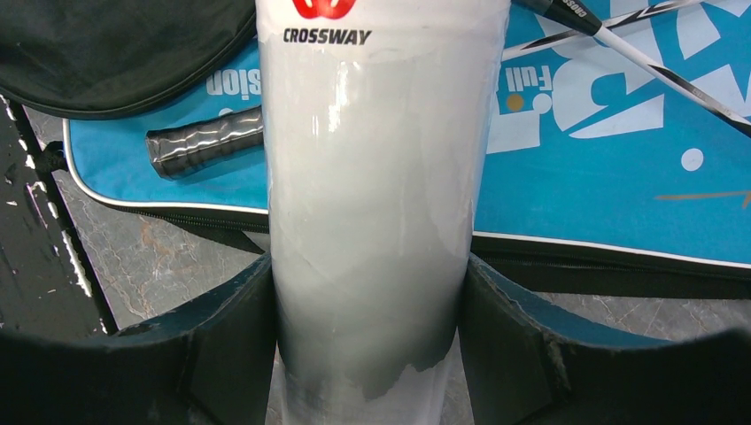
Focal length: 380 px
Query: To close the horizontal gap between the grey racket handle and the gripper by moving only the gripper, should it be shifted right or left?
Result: Left
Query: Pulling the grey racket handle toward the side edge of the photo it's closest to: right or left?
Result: Left
